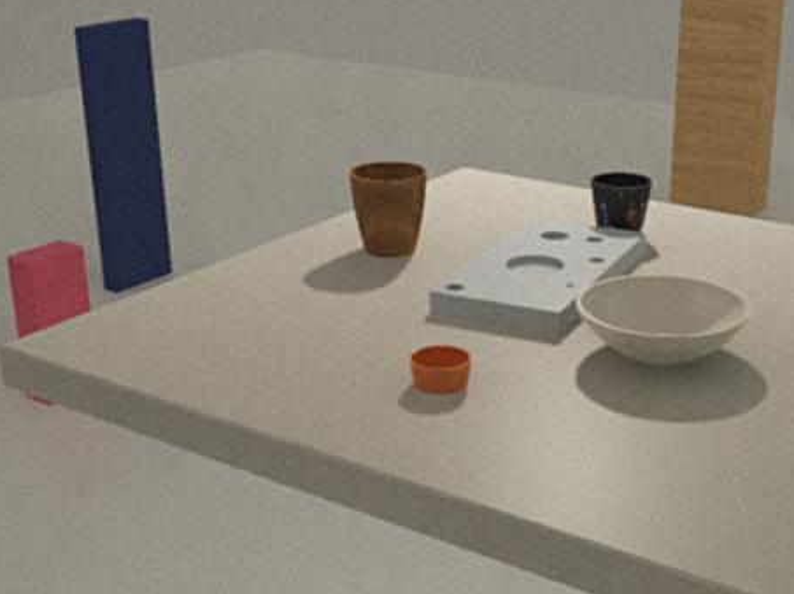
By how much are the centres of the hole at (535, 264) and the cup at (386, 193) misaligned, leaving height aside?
13.7 centimeters.
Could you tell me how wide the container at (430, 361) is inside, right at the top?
3.5 centimeters.
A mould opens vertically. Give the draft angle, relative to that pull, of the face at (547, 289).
90°.
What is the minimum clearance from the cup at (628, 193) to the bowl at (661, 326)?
15.9 centimeters.
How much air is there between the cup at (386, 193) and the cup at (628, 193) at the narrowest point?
13.4 centimeters.
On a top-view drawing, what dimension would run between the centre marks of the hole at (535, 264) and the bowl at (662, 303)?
14.5 centimeters.
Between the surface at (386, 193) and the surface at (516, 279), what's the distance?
13.2 centimeters.
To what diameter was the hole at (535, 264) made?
4.3 centimeters.
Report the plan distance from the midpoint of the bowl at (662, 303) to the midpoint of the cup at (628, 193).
23.8 centimeters.
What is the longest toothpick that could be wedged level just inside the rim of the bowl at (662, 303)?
10.5 centimeters.
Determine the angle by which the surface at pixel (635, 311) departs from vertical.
50°.
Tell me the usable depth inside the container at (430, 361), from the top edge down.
1.3 centimeters.
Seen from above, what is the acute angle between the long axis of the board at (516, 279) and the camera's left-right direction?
62°.
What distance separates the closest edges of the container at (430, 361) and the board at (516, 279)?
8.3 centimeters.
